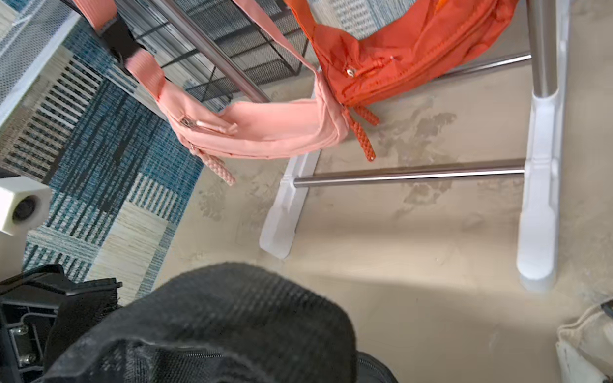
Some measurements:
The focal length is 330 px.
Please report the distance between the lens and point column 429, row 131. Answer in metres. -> 0.493
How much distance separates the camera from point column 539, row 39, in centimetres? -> 29.9
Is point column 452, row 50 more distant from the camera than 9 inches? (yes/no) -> Yes.
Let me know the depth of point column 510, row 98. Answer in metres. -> 0.434
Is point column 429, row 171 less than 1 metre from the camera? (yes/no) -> Yes.
